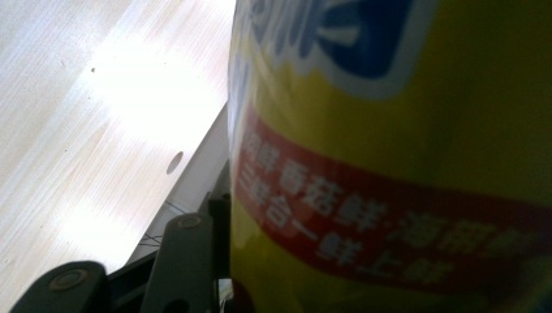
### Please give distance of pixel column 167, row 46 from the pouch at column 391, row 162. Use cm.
I'd say 31.5cm.

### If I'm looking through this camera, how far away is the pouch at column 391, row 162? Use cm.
About 4.9cm from the camera.

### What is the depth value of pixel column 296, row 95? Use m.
That's 0.054m.

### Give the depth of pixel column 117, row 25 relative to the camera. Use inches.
About 8.7in from the camera.

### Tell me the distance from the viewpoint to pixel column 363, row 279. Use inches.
2.3in or so.

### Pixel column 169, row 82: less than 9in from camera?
no

